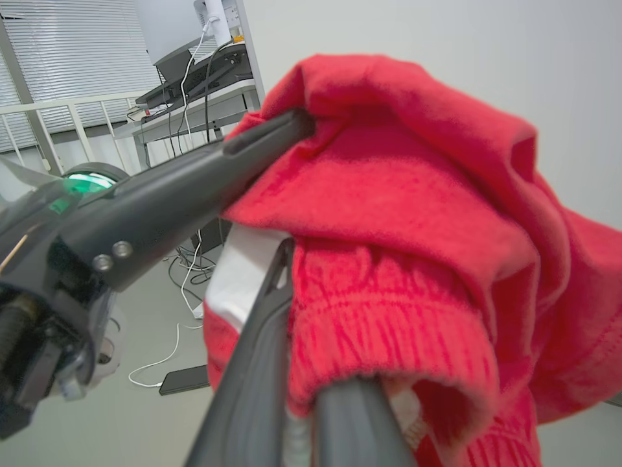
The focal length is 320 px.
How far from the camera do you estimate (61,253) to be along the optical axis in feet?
0.258

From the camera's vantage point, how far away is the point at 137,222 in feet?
0.278

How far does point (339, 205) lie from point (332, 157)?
0.062 feet

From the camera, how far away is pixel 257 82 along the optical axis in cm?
80.1

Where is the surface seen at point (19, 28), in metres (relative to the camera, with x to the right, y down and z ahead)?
(-1.701, -1.198, 1.703)

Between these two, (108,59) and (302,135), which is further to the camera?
(108,59)

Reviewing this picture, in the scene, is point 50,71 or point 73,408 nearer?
point 73,408

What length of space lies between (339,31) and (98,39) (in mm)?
2229

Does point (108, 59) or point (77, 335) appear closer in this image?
point (77, 335)

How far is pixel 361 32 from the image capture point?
1.983ft

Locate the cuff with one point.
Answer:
(385, 338)

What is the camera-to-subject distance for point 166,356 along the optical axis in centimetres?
105.4

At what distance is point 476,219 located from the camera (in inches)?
2.85

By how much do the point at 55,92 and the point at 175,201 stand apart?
2.511 m

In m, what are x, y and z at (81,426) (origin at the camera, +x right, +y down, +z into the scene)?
(-0.633, 0.532, 0.832)

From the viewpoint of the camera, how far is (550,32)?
449 mm

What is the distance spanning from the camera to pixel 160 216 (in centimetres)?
8.7

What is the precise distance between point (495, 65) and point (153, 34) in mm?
1309
